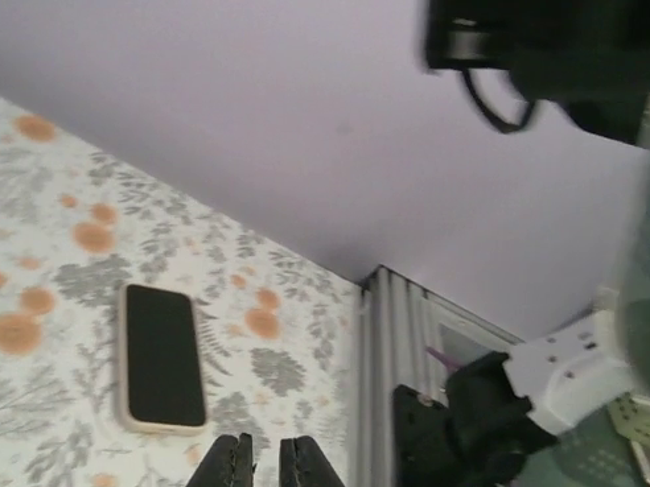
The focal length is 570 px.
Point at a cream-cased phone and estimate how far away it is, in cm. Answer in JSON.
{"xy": [163, 407], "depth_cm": 46.6}
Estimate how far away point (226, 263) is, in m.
0.651
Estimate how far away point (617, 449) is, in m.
0.762
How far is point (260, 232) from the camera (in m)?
0.772
